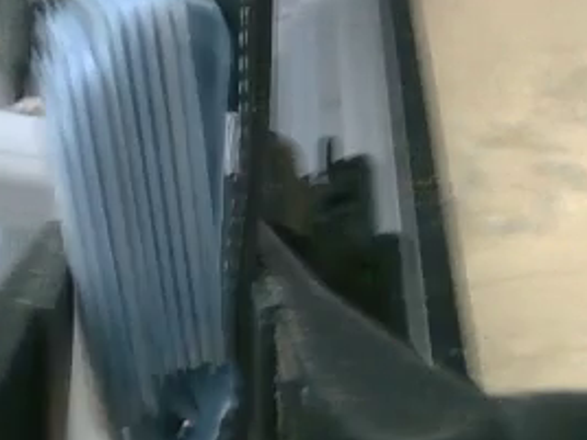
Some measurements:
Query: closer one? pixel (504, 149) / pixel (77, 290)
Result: pixel (77, 290)
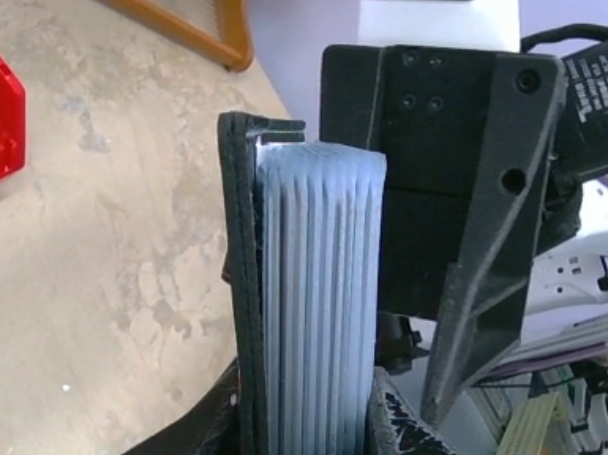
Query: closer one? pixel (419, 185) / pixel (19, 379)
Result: pixel (419, 185)
